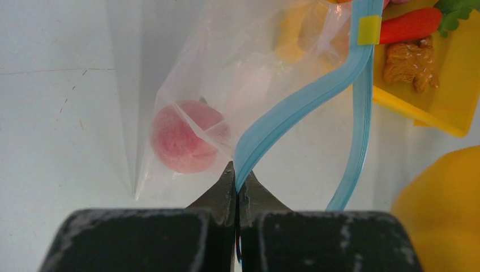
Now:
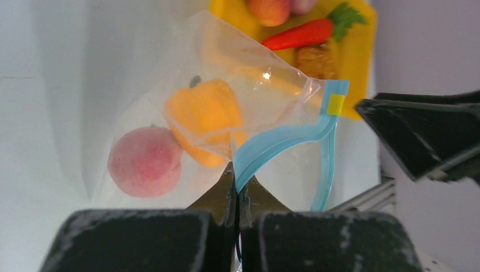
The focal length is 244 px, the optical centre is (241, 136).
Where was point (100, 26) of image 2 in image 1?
[177, 17]
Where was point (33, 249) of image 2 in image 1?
hidden
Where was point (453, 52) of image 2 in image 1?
out of view
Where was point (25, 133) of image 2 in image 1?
[102, 123]
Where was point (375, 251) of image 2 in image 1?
on the gripper
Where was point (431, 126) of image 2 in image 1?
out of view
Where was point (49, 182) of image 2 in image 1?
[118, 172]
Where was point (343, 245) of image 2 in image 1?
on the gripper
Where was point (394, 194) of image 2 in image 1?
out of view
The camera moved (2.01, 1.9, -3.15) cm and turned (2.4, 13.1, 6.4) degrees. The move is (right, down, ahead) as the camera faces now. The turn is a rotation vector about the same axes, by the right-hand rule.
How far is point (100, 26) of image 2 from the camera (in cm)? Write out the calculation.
In image 1: (177, 17)
Lens distortion: small
Without the rotation = (177, 17) rotated by (-2.4, -13.1, -6.4) degrees = (101, 30)
Disparity in y = 30 - 26 = 4 px, too small to triangulate
Depth by eye ≈ 29.1 cm
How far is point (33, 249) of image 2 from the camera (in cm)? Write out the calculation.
In image 1: hidden, so can't triangulate
Depth by eye ≈ 25.8 cm
